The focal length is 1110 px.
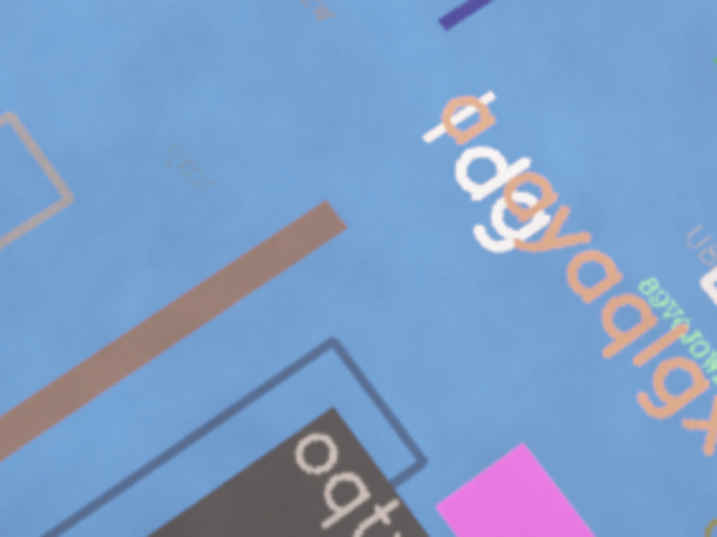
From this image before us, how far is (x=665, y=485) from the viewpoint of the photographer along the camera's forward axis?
0.264m

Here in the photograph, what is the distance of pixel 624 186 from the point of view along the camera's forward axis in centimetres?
28.6

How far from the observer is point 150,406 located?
0.825ft

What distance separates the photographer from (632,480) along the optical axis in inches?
10.35

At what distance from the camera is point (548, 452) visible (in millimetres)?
262

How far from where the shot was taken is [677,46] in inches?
11.82
